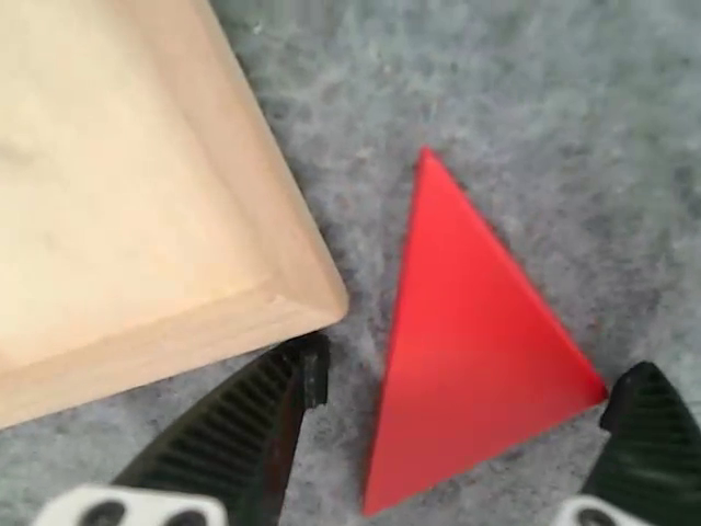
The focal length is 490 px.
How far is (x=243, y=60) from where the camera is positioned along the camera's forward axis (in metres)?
0.087

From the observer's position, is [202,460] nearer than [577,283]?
Yes

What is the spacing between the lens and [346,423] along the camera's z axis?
126mm

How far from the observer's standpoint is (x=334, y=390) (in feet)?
0.398

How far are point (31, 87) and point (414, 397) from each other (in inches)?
3.88

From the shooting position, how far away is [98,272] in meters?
0.106

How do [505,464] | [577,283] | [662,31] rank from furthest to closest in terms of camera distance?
[505,464] > [577,283] > [662,31]

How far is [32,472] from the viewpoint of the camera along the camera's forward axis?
0.143 metres

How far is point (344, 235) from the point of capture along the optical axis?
0.102 m

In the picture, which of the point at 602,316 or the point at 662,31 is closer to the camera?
the point at 662,31

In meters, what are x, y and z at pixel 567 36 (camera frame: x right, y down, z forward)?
(0.034, -0.038, 0.083)

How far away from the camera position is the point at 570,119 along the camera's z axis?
0.291ft

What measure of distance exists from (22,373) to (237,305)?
2.31 inches

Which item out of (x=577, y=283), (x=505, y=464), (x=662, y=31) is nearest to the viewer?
(x=662, y=31)

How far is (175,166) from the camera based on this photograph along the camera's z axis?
9.4 cm

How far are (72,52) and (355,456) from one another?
0.110 meters

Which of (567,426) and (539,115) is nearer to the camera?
(539,115)

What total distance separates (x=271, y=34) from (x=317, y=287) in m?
0.046

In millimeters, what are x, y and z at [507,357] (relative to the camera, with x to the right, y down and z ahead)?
(32, 21, 109)

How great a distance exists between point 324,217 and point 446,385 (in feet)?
0.156

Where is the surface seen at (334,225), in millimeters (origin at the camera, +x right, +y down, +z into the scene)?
(-6, -8, 101)

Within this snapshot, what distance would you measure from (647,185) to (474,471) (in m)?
0.084

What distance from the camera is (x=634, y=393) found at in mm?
97
